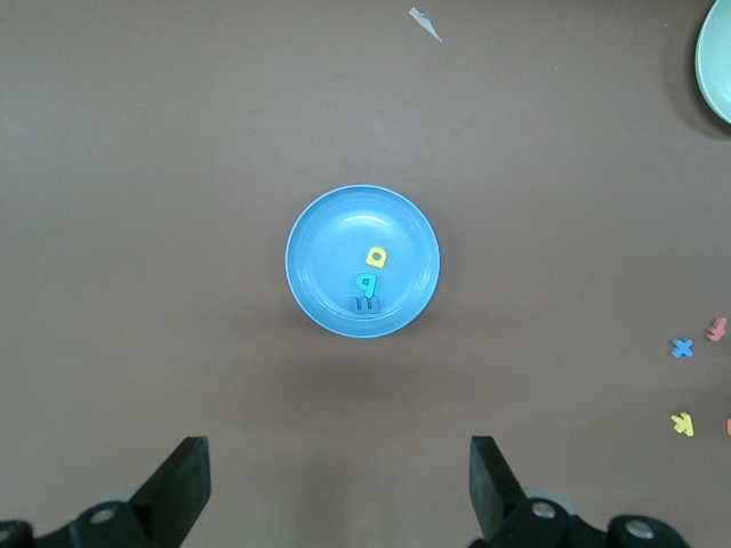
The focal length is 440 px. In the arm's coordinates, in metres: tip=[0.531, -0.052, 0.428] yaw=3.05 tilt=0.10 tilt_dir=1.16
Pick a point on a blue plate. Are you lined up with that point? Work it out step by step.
Blue plate: at (361, 259)
Going straight down, the gripper lands at: (371, 267)
Offset right in the picture ≈ -0.012 m
Offset up in the picture ≈ 0.011 m
Picture right, in the arm's axes = (cos(yaw), sin(yaw)) = (cos(3.05), sin(3.05)) = (-0.996, 0.091)
Picture up, in the arm's axes = (-sin(yaw), cos(yaw)) = (-0.091, -0.996)
Move = offset right · picture right + offset up · picture up = -0.012 · (-0.996, 0.091) + 0.011 · (-0.091, -0.996) = (0.011, -0.012) m
Target = tip + move = (0.531, -0.052) + (0.011, -0.012) = (0.542, -0.064) m
Distance to move = √(0.011² + (-0.012)²) = 0.016 m
Lined up (within 0.02 m)? 0.016 < 0.02, so yes
